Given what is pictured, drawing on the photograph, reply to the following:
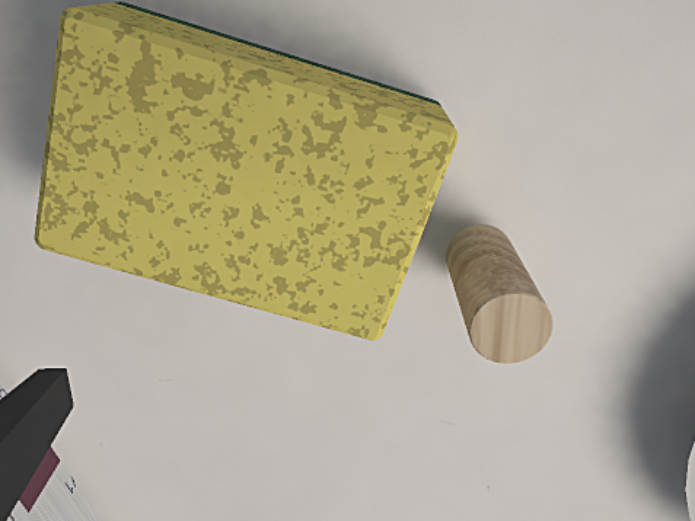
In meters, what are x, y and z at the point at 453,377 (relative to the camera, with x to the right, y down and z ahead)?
(0.037, 0.040, 0.221)

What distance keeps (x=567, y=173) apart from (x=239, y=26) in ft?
0.340

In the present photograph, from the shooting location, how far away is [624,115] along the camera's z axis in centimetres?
18.3

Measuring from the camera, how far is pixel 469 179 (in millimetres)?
191

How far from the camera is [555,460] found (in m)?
0.235

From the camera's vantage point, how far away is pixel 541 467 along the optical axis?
23.6 cm

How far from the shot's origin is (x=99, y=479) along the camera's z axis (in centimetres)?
24.2

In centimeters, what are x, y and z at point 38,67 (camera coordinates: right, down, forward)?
(-8.8, -5.5, 17.9)

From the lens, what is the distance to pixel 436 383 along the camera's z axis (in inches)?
8.73

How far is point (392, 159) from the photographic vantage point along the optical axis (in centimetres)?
15.3

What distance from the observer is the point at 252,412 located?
0.228m
